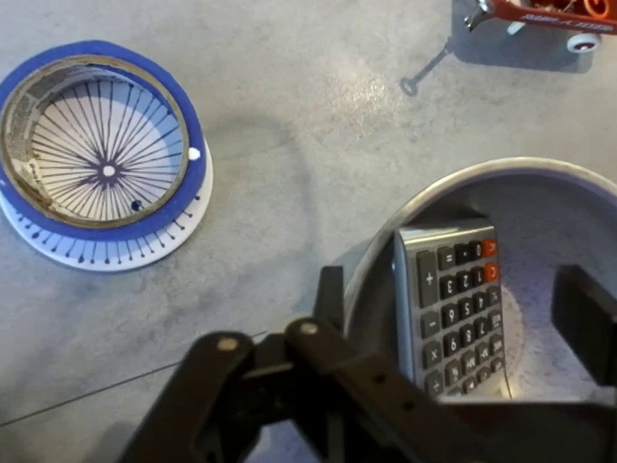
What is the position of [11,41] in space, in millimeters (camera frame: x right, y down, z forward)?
(-155, -100, 277)

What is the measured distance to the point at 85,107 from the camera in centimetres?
27.1

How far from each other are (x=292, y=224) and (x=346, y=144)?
0.195ft

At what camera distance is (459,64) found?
1.024 feet

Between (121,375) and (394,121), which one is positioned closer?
(121,375)

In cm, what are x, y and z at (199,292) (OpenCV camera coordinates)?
(-6.1, 3.5, 28.6)

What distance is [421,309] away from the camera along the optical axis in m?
0.220

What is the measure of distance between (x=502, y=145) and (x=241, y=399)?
0.267 meters

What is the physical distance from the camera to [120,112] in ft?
0.897

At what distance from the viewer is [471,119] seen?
312mm

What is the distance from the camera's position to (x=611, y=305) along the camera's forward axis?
12.4 centimetres

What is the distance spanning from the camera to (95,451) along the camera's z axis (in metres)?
0.276

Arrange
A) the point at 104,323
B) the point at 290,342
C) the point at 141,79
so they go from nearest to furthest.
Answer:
the point at 290,342 → the point at 141,79 → the point at 104,323

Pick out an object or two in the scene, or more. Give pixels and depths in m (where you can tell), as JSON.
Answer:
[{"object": "red wagon", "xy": [566, 21], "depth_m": 0.289}, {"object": "calculator", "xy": [451, 314]}]

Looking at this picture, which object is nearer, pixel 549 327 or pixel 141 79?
pixel 141 79

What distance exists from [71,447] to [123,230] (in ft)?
0.409

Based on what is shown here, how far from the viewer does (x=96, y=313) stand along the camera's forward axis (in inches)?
10.97

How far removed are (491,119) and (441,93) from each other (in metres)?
0.039
